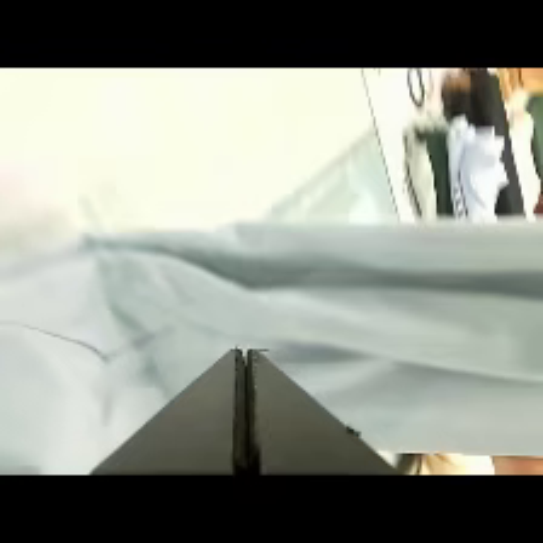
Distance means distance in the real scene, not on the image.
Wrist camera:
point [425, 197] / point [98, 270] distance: 54 cm
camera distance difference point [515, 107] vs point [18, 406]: 87 cm
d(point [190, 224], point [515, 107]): 100 cm
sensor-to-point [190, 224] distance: 39 cm
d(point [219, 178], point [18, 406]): 21 cm
